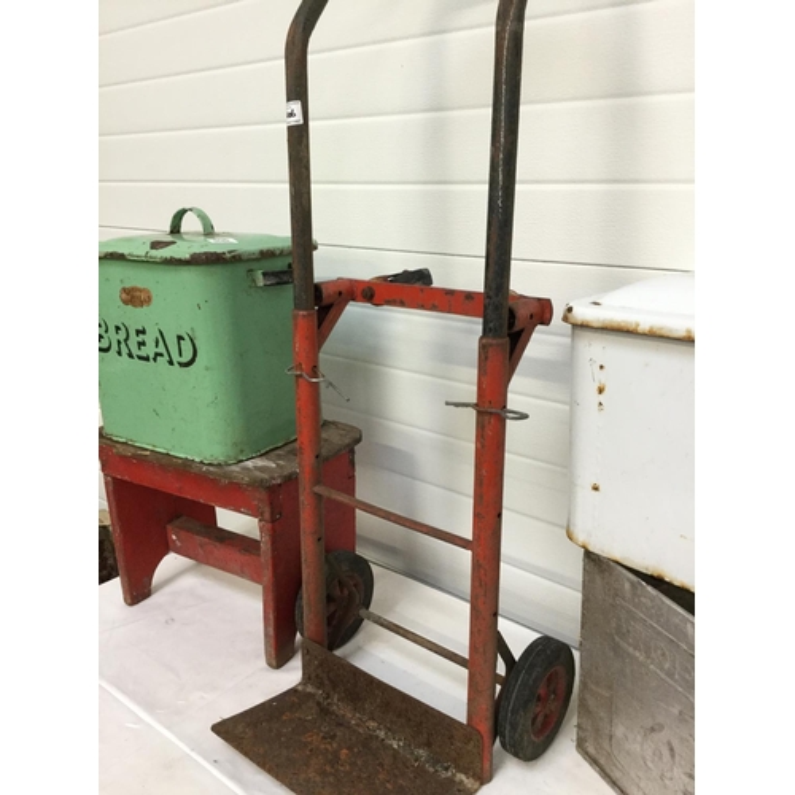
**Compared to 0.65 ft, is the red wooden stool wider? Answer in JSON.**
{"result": true}

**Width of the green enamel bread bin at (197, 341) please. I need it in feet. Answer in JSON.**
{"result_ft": 0.8}

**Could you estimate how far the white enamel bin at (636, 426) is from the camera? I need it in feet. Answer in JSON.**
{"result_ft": 4.0}

